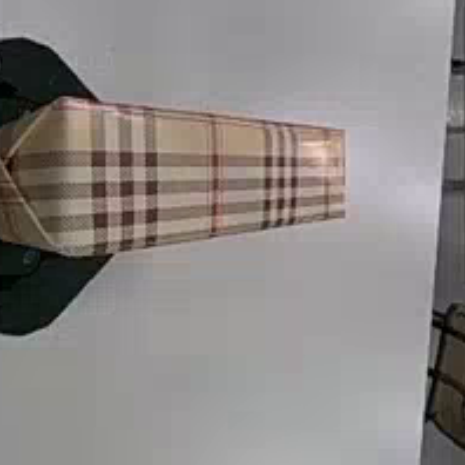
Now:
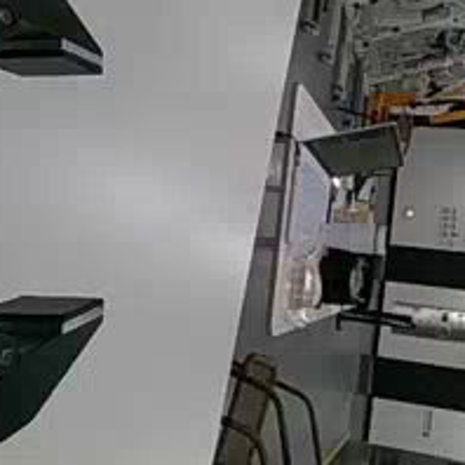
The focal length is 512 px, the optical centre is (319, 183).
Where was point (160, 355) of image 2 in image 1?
[346, 323]
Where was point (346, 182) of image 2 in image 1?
out of view
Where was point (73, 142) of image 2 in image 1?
[197, 76]
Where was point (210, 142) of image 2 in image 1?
[373, 67]
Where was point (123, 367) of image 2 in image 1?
[302, 340]
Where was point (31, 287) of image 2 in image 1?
[173, 258]
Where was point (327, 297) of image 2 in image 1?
out of view
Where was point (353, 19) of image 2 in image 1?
out of view
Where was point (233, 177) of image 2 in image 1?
[407, 109]
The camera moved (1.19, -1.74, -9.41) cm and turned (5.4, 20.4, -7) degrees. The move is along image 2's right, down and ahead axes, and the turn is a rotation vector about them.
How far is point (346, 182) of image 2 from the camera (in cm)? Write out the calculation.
In image 1: out of view, so can't triangulate
Depth by eye ≈ 182.5 cm
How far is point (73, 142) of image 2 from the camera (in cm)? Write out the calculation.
In image 1: (197, 76)
Lens distortion: small
Without the rotation = (197, 76) rotated by (-5.4, -20.4, 7) degrees = (-4, 84)
Parallax in x = -4 - 73 = -77 px
Pixels from centre = -4 - 319 = -323 px
Depth = (focal length × move right - pixels from centre × move ahead) / parallax = (512 × 1.19 - (-323) × (-9.41)) / (-77) = (609.28 - 3039.43) / (-77) = -2430.15 / (-77) = 31.6 cm
